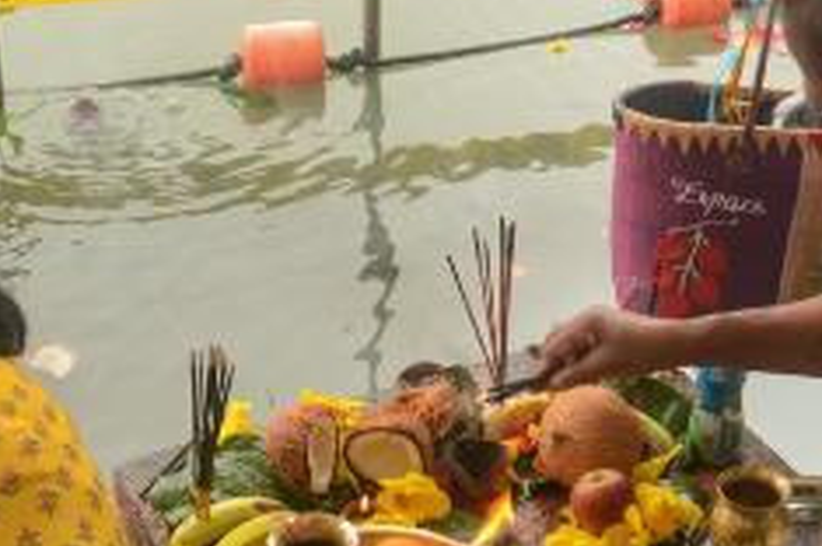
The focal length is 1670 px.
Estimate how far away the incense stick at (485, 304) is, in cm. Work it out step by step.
Opposite edges: (499, 215), (492, 396)
Actual span ≈ 31.2 cm
Apparent span = sqrt((499 - 492)^2 + (396 - 215)^2) = 181 px
Distance from the camera = focal length * actual span / apparent span = 1670 * 31.2 / 181 = 287.9 cm
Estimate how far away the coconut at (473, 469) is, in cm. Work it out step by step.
Opposite edges: (473, 435), (473, 505)
Actual span ≈ 10.7 cm
Apparent span = 505 - 435 = 70 px
Distance from the camera = focal length * actual span / apparent span = 1670 * 10.7 / 70 = 255.3 cm
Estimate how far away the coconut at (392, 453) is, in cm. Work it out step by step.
Opposite edges: (343, 449), (431, 449)
Actual span ≈ 13.4 cm
Apparent span = 431 - 343 = 88 px
Distance from the camera = focal length * actual span / apparent span = 1670 * 13.4 / 88 = 254.3 cm
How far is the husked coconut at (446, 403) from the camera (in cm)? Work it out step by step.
Opposite edges: (394, 395), (477, 395)
Actual span ≈ 12.8 cm
Apparent span = 477 - 394 = 83 px
Distance from the camera = focal length * actual span / apparent span = 1670 * 12.8 / 83 = 257.5 cm
